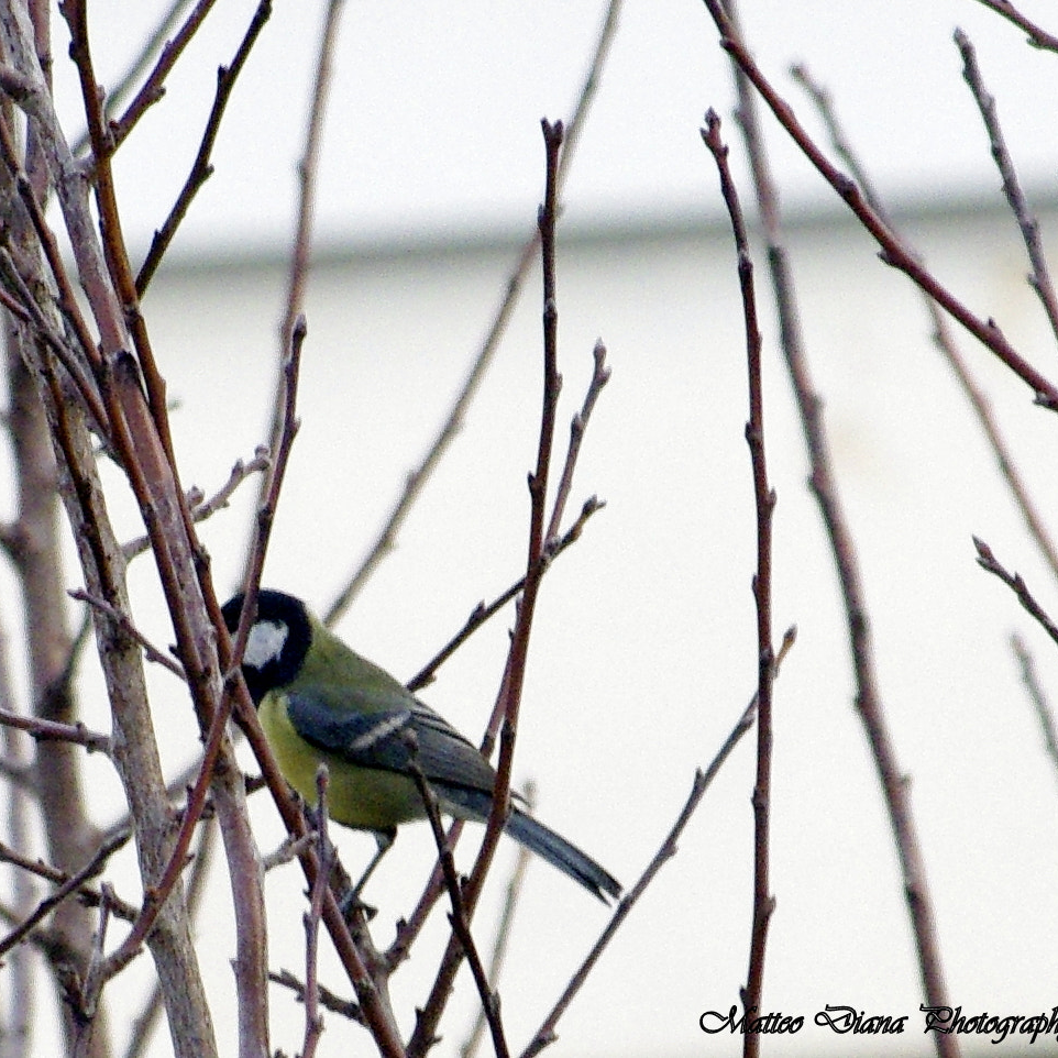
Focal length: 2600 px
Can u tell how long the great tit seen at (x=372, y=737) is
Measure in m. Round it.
0.13
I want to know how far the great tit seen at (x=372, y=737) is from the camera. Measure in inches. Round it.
27
